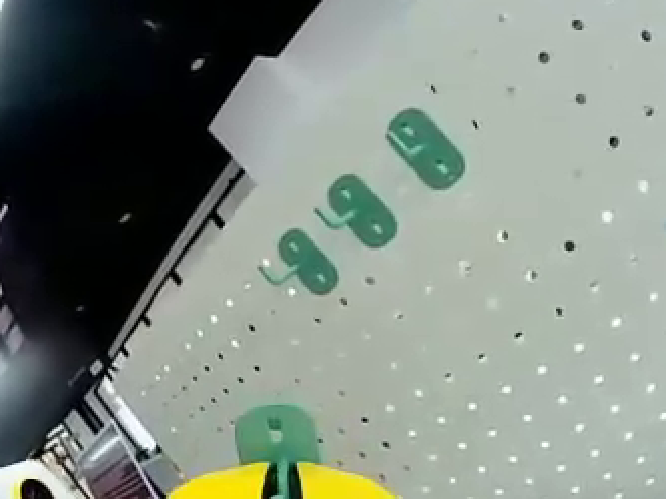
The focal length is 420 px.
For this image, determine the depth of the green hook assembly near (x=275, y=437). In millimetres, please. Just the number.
118
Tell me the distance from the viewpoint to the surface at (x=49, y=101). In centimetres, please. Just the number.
205.7
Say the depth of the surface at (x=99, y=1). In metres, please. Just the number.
1.794
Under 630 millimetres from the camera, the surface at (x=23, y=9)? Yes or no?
no
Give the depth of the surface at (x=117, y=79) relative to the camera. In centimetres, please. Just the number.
229.6
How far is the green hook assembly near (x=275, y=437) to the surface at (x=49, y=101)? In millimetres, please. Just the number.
2755
